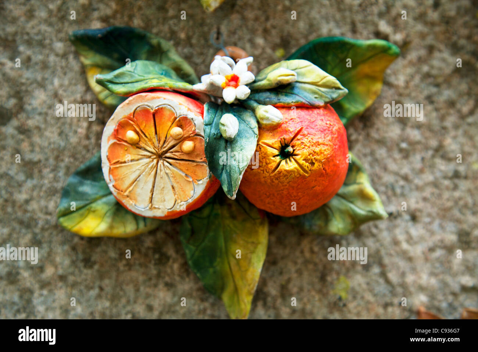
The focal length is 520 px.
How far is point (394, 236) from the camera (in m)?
0.34
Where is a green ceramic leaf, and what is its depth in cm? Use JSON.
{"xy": [122, 50], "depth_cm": 30.5}
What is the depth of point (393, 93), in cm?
33.8
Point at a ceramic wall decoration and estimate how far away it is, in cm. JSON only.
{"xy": [224, 148], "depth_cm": 25.5}
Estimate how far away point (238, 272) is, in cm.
30.6
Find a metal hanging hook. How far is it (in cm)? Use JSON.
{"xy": [218, 40], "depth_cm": 32.3}
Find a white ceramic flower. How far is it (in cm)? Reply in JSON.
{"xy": [227, 79], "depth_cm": 26.6}
